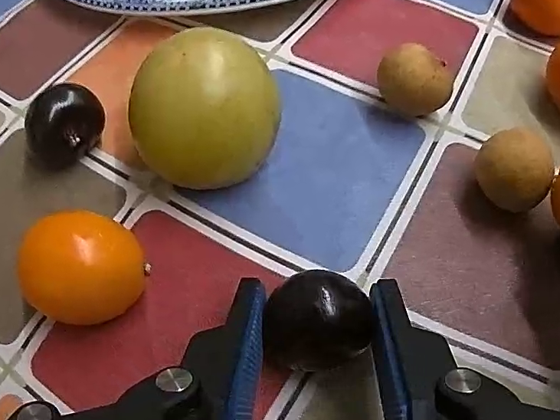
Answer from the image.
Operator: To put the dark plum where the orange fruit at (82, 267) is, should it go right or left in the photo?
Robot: left
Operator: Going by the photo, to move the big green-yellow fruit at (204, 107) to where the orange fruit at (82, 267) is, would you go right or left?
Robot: left
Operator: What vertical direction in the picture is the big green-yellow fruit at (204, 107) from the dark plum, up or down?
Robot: up
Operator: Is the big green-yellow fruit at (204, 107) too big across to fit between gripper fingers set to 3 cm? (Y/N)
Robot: Y
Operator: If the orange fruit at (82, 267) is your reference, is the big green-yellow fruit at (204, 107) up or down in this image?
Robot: up
